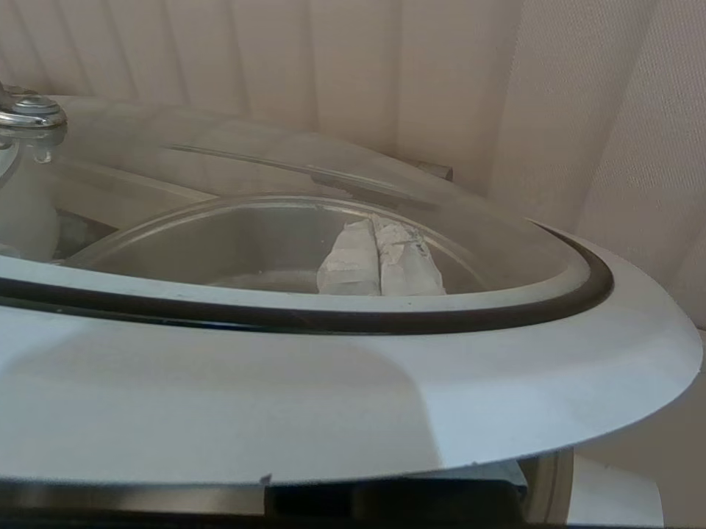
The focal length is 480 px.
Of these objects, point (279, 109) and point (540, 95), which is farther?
point (279, 109)

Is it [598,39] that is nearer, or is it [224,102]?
[598,39]

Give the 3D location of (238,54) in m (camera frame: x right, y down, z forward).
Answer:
(-0.103, -0.189, 0.420)

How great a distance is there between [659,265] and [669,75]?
0.446ft

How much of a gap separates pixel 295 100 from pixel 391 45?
111 millimetres

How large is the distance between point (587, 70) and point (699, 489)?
26.8 centimetres

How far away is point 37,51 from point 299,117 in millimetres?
380

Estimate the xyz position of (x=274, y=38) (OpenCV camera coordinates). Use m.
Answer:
(-0.066, -0.189, 0.391)

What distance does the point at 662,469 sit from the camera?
1.010ft

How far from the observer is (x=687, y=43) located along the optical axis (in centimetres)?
26.0

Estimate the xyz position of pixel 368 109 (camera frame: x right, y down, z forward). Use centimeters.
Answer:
(1.2, -12.7, 38.7)

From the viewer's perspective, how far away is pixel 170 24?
0.436 meters

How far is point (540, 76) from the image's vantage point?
1.009 feet

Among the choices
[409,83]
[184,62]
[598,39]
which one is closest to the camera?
[598,39]

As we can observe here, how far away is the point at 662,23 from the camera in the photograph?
0.260m

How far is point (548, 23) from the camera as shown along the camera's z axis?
286 millimetres

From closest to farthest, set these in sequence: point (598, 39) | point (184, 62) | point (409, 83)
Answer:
point (598, 39) → point (409, 83) → point (184, 62)

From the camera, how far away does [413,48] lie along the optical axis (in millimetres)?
338

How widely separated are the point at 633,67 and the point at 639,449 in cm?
24.4

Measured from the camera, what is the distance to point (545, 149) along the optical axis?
33.4cm

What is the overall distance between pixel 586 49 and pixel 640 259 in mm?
156

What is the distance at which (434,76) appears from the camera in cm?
34.3
